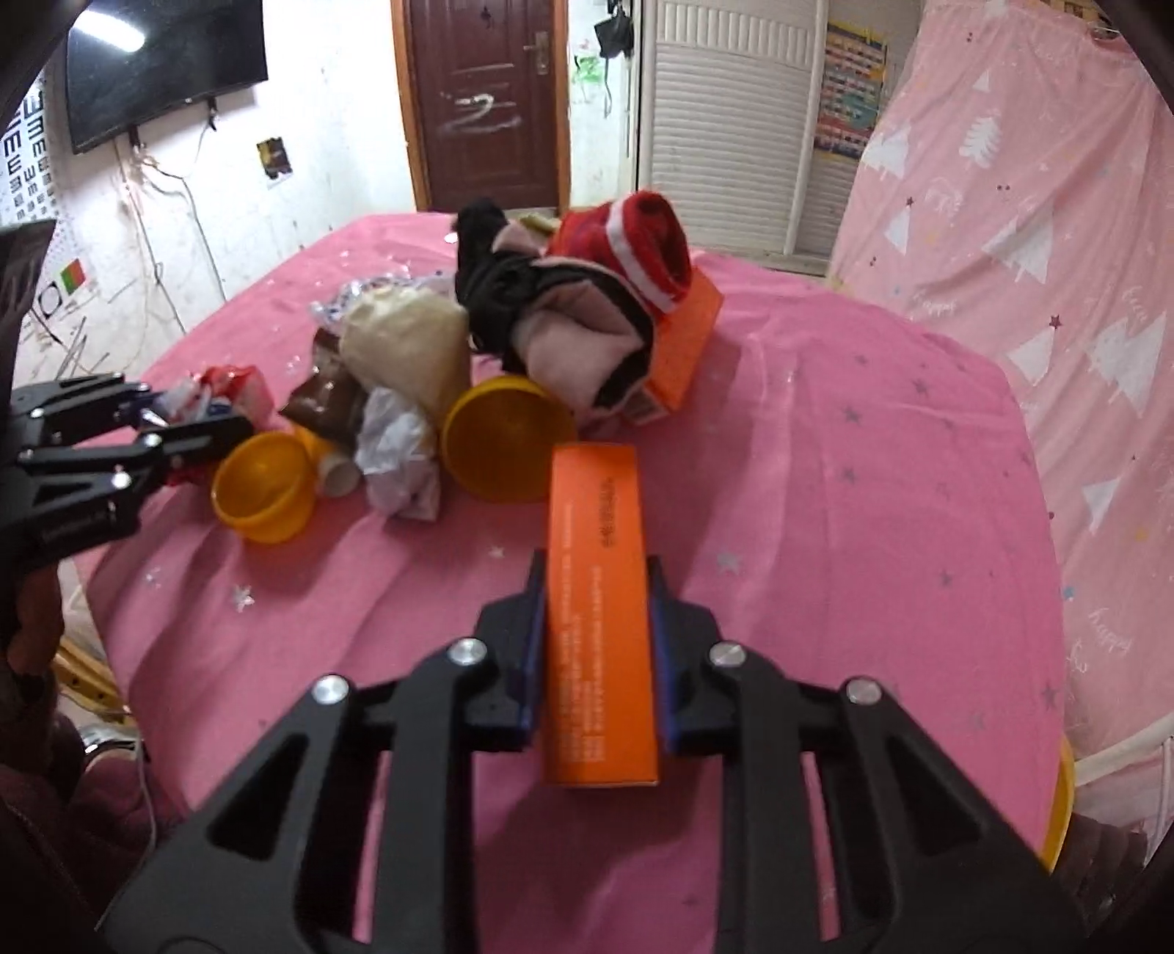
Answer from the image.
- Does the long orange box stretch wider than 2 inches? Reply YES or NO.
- NO
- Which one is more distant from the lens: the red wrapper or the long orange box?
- the red wrapper
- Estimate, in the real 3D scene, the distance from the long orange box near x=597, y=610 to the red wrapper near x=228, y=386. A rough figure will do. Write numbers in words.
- seven inches
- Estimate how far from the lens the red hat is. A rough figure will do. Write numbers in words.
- six inches
